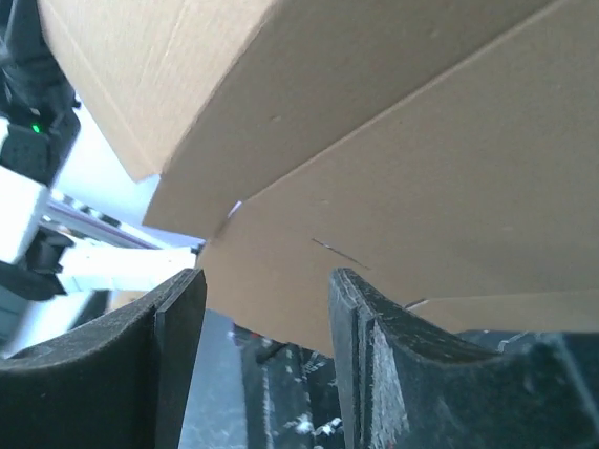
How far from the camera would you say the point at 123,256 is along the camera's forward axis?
593 millimetres

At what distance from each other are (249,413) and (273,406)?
5.5cm

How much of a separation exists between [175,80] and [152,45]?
0.063ft

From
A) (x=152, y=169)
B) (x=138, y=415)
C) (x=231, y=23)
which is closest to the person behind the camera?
(x=138, y=415)

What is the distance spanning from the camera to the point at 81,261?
581 mm

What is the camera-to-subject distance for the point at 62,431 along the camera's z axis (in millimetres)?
61

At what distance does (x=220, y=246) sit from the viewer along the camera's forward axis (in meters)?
0.353

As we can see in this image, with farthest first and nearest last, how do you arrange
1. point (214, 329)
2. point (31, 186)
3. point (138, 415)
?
1. point (214, 329)
2. point (31, 186)
3. point (138, 415)

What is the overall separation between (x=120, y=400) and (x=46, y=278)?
0.585 metres

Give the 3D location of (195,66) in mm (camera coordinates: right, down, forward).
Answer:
(-47, -71, 183)

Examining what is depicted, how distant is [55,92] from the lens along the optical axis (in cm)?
37.6

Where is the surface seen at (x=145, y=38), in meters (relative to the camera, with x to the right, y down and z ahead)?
(-0.074, -0.089, 0.194)

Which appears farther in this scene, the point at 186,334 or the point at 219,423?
the point at 219,423

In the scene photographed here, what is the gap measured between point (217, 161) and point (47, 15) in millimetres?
150

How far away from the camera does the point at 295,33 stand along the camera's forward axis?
155 millimetres

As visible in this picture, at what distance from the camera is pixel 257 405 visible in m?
0.590

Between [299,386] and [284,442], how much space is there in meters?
0.069

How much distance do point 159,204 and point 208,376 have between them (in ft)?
1.753

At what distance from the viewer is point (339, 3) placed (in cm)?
14.4

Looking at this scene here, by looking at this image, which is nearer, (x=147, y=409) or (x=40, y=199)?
(x=147, y=409)

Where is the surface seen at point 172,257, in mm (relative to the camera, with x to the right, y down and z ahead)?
(-187, 49, 601)

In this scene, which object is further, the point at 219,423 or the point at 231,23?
the point at 219,423

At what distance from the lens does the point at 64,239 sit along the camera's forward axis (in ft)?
1.963
